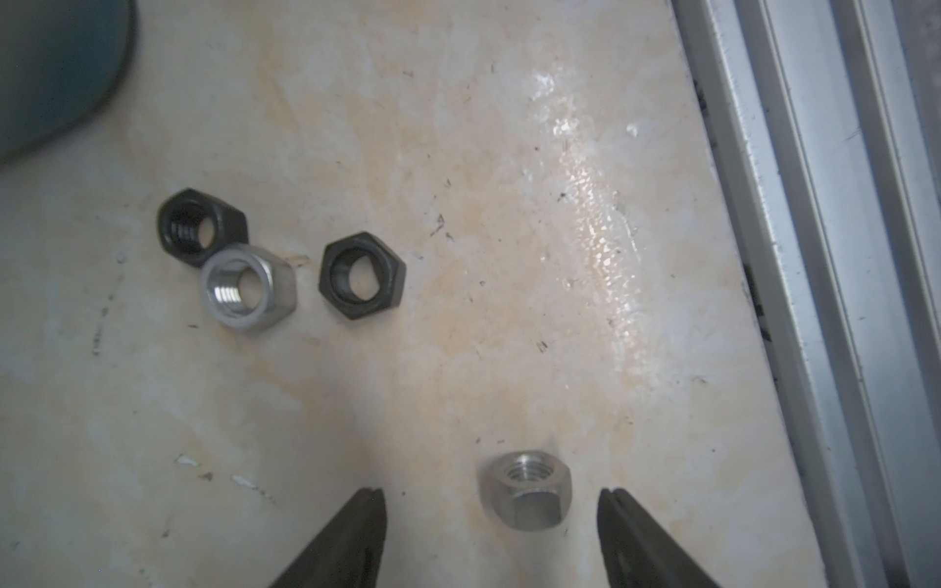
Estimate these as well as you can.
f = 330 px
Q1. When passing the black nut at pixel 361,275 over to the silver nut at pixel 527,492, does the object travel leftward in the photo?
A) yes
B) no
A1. B) no

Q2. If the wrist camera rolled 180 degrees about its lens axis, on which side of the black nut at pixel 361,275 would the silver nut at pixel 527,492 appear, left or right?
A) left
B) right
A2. A) left

